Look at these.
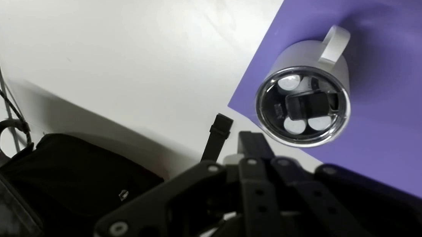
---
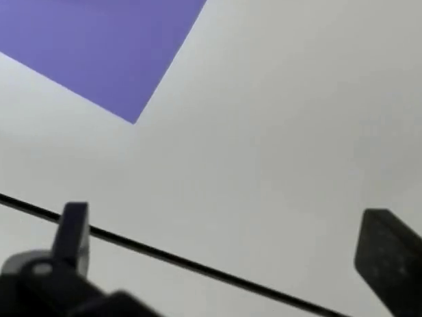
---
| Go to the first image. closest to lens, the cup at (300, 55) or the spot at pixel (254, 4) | the cup at (300, 55) |
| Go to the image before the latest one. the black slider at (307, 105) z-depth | 10 inches |
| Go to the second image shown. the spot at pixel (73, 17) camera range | 22 inches |
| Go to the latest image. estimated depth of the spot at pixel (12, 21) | 22 inches |
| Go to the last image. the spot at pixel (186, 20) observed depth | 22 inches |
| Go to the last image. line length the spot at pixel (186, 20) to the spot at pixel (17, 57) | 8 inches |
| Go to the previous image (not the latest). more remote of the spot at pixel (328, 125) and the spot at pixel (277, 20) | the spot at pixel (277, 20) |
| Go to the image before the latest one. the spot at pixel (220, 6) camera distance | 14 inches |
